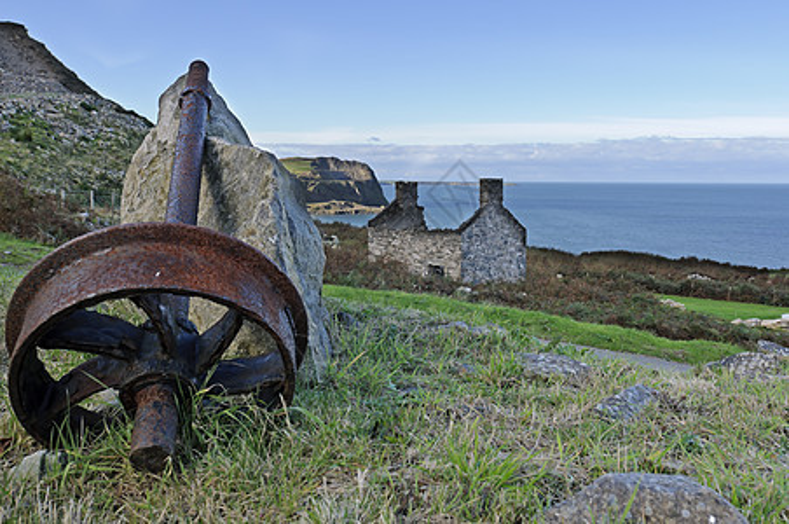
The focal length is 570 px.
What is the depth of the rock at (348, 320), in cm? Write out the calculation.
Opposite edges: (333, 315), (360, 324)
Real span ≈ 30.7 cm
Apparent span = √((360 - 333)² + (324 - 315)²) = 28 px
Depth = focal length · real span / apparent span = 570 · 30.7 / 28 = 625.0 cm
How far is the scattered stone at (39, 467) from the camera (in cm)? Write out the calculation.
Opposite edges: (11, 478), (64, 452)
Real span ≈ 29.4 cm
Apparent span = √((64 - 11)² + (478 - 452)²) = 59 px
Depth = focal length · real span / apparent span = 570 · 29.4 / 59 = 284.0 cm
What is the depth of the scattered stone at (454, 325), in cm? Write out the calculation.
Opposite edges: (439, 325), (469, 328)
Real span ≈ 33.4 cm
Apparent span = √((469 - 439)² + (328 - 325)²) = 30 px
Depth = focal length · real span / apparent span = 570 · 33.4 / 30 = 634.6 cm
